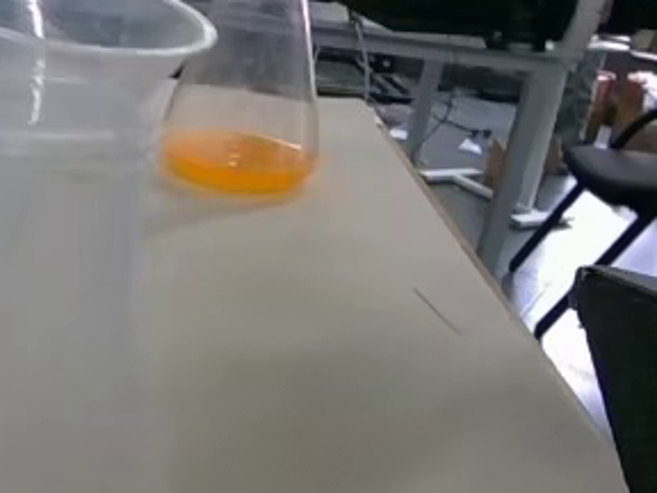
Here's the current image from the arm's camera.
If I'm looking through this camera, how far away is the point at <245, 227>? Maybe 46 centimeters.
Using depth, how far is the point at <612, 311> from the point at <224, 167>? The distance is about 42 centimeters.
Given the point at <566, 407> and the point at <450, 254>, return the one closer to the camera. The point at <566, 407>, it seems.
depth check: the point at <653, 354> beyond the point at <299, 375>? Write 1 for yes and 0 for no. 0
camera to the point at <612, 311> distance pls Depth: 10 centimeters.
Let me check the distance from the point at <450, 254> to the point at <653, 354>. approx 39 centimeters
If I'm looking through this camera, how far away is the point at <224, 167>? Its depth is about 51 centimeters.
